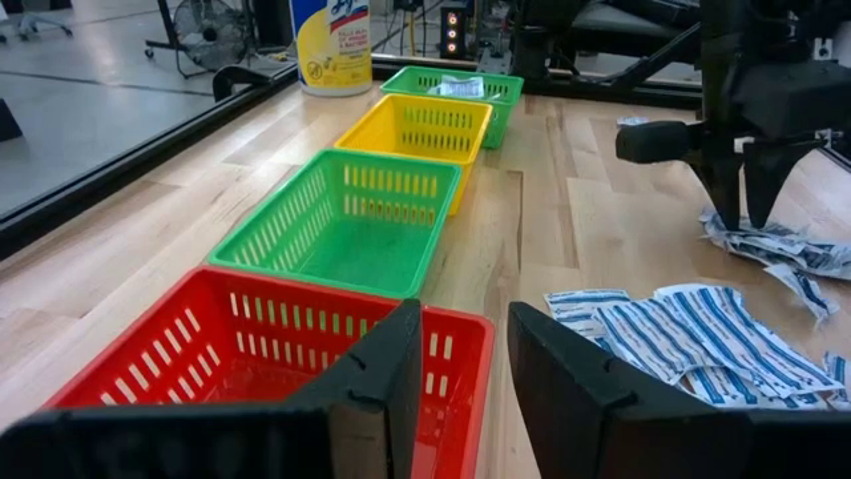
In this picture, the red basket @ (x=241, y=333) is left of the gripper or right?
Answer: left
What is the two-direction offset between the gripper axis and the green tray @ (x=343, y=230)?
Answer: left: 8.4 centimeters, down: 6.0 centimeters
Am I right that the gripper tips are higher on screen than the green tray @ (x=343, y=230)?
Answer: no
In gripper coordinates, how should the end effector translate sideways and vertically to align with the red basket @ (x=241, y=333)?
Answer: left: 12.0 centimeters, down: 7.8 centimeters
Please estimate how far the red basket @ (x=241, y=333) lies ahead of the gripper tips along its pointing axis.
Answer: 11.9 centimeters
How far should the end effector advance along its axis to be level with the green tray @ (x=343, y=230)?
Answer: 25.5 centimeters
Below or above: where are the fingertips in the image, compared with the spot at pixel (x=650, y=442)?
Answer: above
